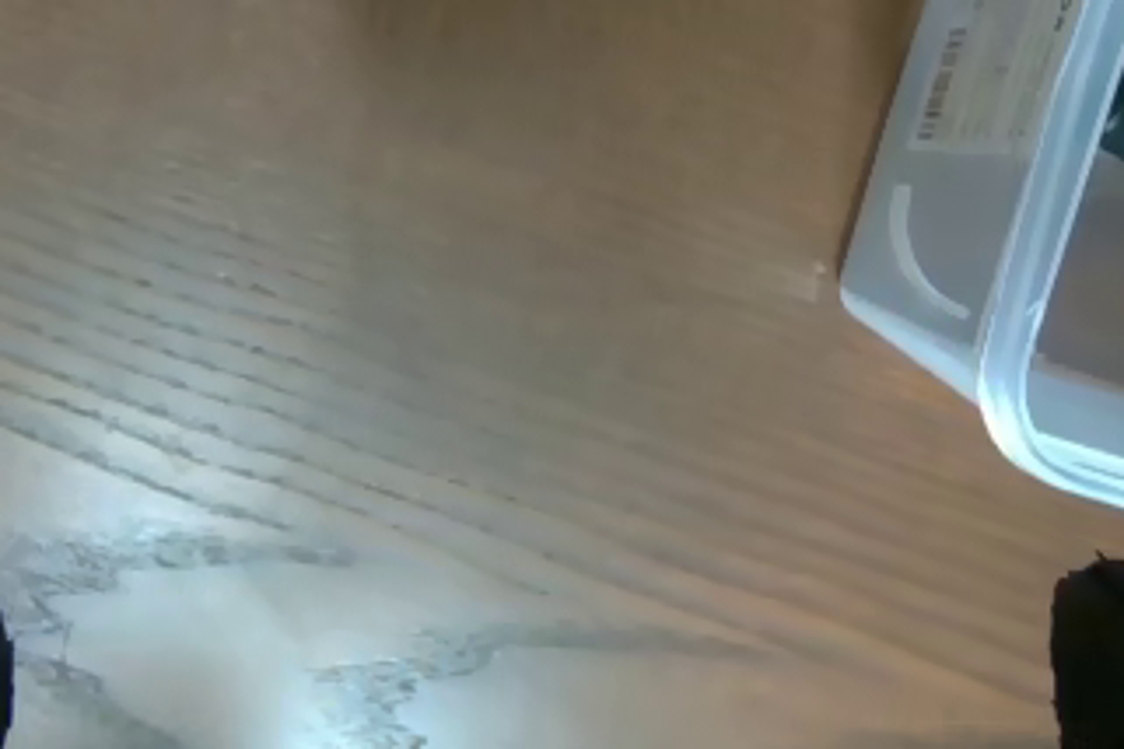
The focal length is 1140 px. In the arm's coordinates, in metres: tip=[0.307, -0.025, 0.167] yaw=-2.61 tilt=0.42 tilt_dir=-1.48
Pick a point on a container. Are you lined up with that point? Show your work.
Container: pixel (978, 302)
Spot straight below the gripper: (428, 300)
Offset right in the image: about 0.088 m
Offset up in the image: about 0.012 m
Image right, in the arm's axes = (cos(yaw), sin(yaw)) = (cos(-2.61), sin(-2.61)) = (-0.862, -0.507)
Image up, in the arm's axes = (-sin(yaw), cos(yaw)) = (0.507, -0.862)
Move = offset right * image right + offset up * image up = 0.088 * (-0.862, -0.507) + 0.012 * (0.507, -0.862) = (-0.070, -0.055) m
New position = tip + move = (0.307, -0.025) + (-0.070, -0.055) = (0.237, -0.080) m
Distance to move = sqrt((-0.070)^2 + (-0.055)^2) = 0.089 m
Lined up (within 0.02 m)? 0.089 >= 0.02, so no
